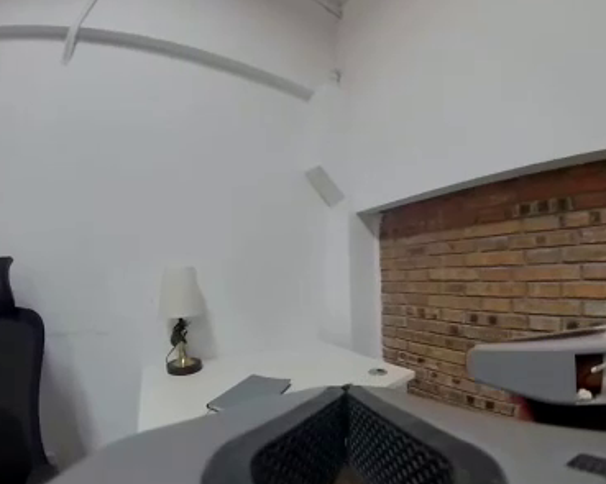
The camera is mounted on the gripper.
[INFO] distance camera to the notebook @ (248, 392): 64.5 centimeters
[INFO] range offset the point at (296, 278) behind the point at (138, 202): 31.4 centimeters
[INFO] farthest of the point at (245, 348) and the point at (486, 150): the point at (245, 348)
[INFO] range the notebook @ (248, 392) to the small lamp @ (181, 315): 37.1 centimeters
[INFO] the point at (475, 407) depth value: 75.5 centimeters
[INFO] depth reading for the small lamp @ (181, 315): 83.3 centimeters
[INFO] more distant of the point at (365, 84) / the point at (463, 406): the point at (365, 84)
[INFO] the point at (463, 406)–the point at (486, 150) distance: 107.6 centimeters
